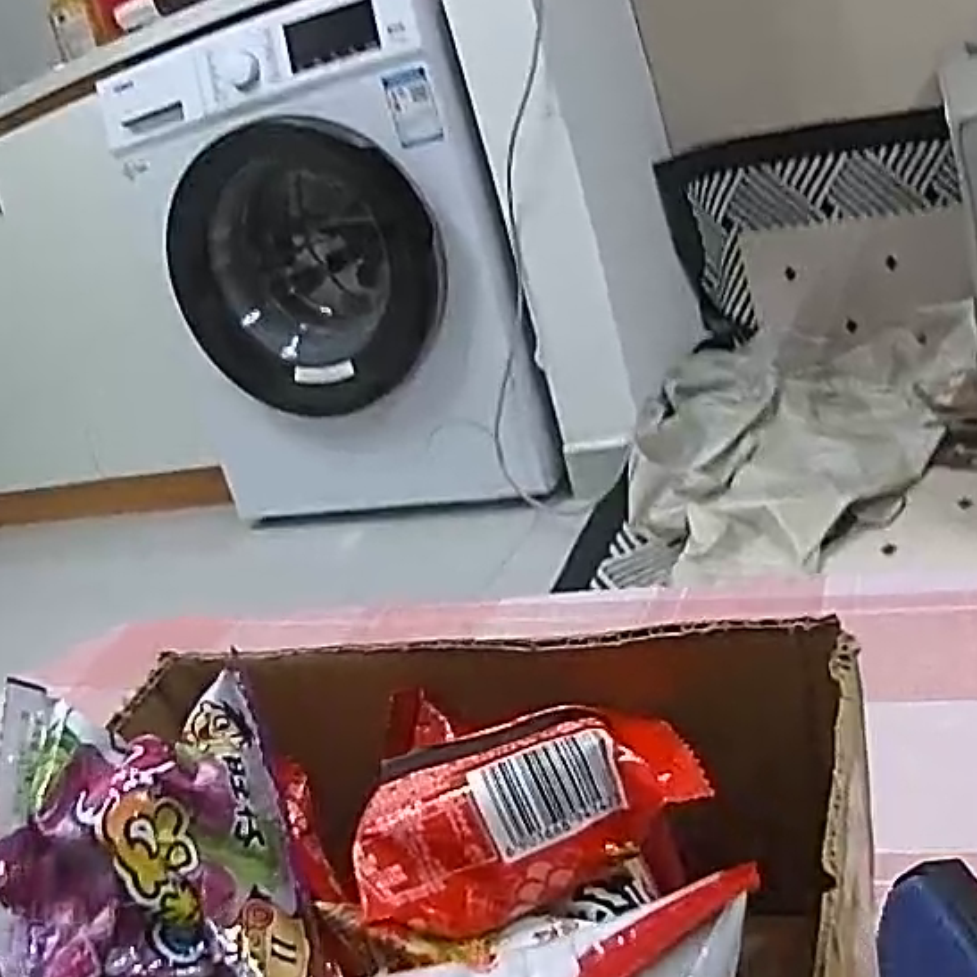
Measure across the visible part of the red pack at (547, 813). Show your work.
True span ≈ 7.9 cm
Endpoints: (354, 868), (703, 769)
Span in the image = √((703 − 354)² + (868 − 769)²) = 363 px
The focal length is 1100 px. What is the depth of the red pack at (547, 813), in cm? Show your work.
Distance from the camera = focal length × true span ÷ span in the image = 1100 × 7.9 ÷ 363 = 23.9 cm
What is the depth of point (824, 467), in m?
1.709
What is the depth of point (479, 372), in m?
1.922
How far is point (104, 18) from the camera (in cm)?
218.2
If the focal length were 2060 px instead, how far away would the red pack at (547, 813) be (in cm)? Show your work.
Distance from the camera = focal length × true span ÷ span in the image = 2060 × 7.9 ÷ 363 = 44.8 cm
